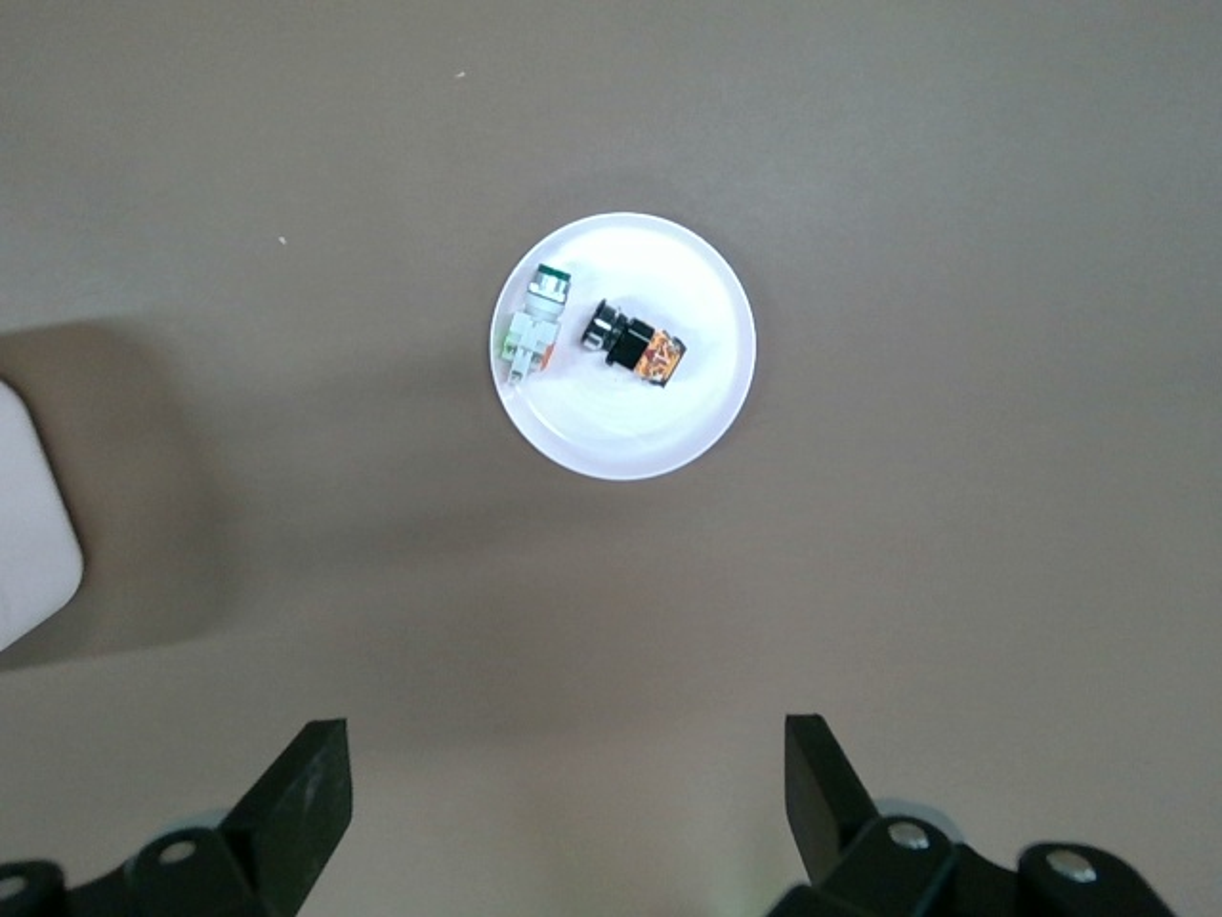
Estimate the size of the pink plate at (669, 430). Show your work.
Real size ≈ 18.9 cm
Opposite edges: (489, 346), (757, 346)
Size in the image = 757 − 489 = 268 px
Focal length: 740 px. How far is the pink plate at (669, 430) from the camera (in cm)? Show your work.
Distance from the camera = focal length × real size / size in the image = 740 × 18.9 / 268 = 52.2 cm
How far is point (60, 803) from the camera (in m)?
0.633
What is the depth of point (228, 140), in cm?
50.4
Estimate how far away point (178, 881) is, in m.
0.097
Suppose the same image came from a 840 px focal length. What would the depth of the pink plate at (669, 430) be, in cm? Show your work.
Distance from the camera = focal length × real size / size in the image = 840 × 18.9 / 268 = 59.2 cm
